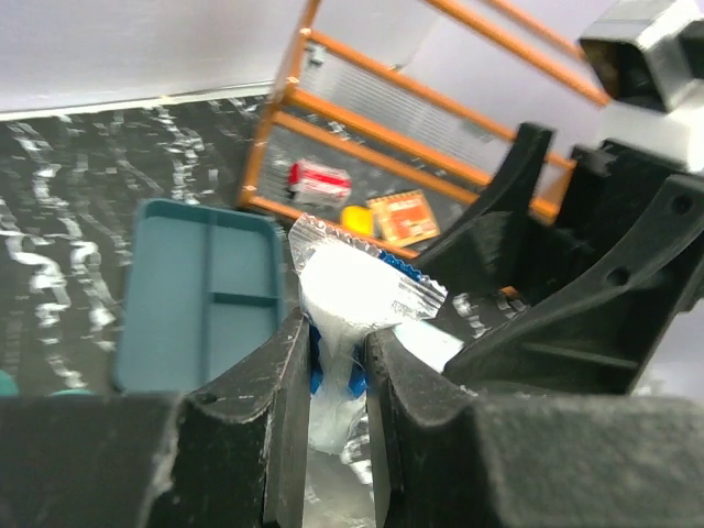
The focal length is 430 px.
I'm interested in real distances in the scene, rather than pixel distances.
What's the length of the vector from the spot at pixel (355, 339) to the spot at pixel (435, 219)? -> About 594 mm
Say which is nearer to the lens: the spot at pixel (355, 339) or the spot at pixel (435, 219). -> The spot at pixel (355, 339)
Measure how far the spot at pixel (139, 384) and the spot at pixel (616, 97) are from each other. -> About 412 mm
